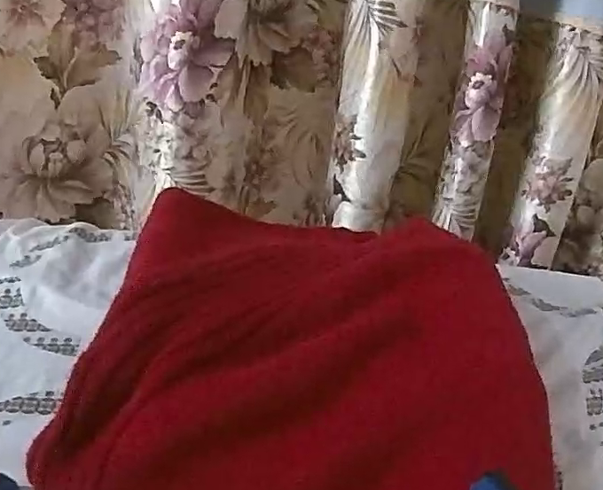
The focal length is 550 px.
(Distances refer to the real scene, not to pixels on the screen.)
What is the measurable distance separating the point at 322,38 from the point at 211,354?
1.611 feet

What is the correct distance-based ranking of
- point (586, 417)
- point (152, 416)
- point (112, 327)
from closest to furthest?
1. point (152, 416)
2. point (112, 327)
3. point (586, 417)

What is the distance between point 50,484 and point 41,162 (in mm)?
488

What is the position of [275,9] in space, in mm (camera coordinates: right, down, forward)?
(-24, -267, 575)

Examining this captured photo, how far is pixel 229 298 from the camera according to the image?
24.6 centimetres

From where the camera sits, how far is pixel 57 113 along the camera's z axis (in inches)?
22.59

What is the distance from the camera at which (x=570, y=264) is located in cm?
67.1

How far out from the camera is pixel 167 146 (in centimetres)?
53.4

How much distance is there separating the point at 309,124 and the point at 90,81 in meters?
0.27

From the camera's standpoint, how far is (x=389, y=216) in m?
0.60

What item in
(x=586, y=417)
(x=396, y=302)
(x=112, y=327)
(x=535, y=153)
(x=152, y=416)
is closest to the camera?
(x=152, y=416)

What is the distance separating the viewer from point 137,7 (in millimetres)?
512

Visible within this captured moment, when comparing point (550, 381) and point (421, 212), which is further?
point (421, 212)

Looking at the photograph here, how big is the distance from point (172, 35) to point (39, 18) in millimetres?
167

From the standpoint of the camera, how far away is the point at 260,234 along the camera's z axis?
0.33m

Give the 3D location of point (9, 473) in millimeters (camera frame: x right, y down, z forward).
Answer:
(-144, 111, 225)

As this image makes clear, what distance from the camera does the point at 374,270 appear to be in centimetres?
28.0

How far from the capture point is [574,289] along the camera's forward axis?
47.5cm

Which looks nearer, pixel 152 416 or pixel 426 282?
pixel 152 416

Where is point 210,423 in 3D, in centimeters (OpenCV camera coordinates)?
(-3.3, 6.6, 19.2)

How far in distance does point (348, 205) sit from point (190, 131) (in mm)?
180

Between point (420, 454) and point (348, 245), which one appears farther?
point (348, 245)

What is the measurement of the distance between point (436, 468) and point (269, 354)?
0.277 ft
